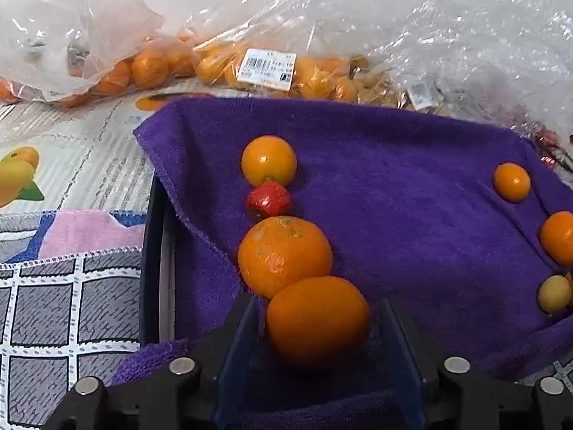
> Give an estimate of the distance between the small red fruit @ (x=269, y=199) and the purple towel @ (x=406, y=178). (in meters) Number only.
0.122
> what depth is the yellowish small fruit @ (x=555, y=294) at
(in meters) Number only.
0.169
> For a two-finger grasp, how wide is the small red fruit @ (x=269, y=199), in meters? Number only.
0.021
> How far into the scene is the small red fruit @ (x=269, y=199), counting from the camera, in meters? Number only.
0.172
